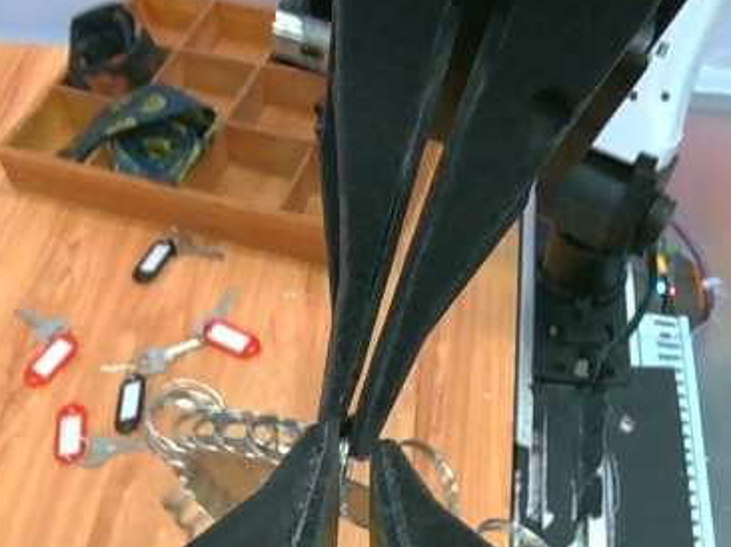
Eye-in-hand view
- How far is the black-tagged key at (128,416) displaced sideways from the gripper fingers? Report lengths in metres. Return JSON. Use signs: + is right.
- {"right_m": -0.163}
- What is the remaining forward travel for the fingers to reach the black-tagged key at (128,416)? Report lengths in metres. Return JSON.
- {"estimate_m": 0.235}
